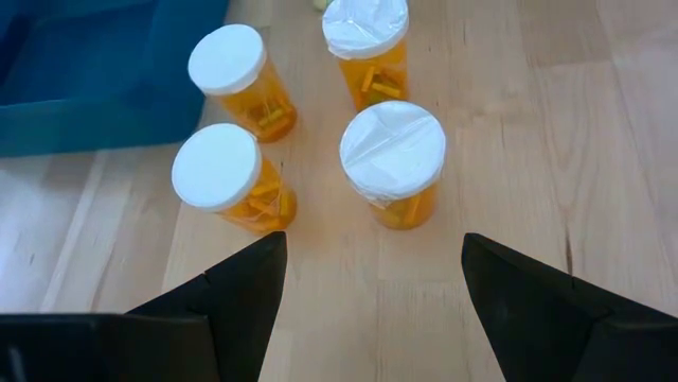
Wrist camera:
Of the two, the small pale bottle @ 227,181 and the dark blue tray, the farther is the dark blue tray.
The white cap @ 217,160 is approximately 0.045 metres in width.
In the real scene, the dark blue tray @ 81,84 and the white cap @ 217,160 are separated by 0.256 metres, point to point.
